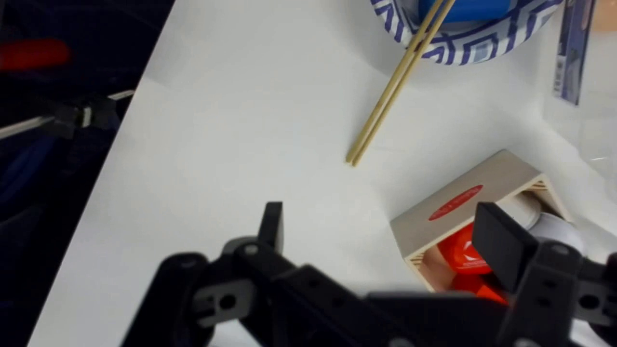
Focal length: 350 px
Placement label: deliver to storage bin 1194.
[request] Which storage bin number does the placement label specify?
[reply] Bin 1194
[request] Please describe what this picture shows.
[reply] The picture shows a view past a black gripper of a white surface holding a pair of chopsticks resting on a blue-and-white patterned bowl, a light-coloured box containing red and white items, and some clear plastic at the right edge.
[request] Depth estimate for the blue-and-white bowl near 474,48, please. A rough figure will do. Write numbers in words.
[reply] Twenty-seven centimetres.
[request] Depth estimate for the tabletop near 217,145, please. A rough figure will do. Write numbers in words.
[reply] Thirty-three centimetres.
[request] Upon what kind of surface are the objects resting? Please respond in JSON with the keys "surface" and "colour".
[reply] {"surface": "tabletop", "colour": "white"}
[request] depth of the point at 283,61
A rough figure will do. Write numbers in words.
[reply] Thirty centimetres.
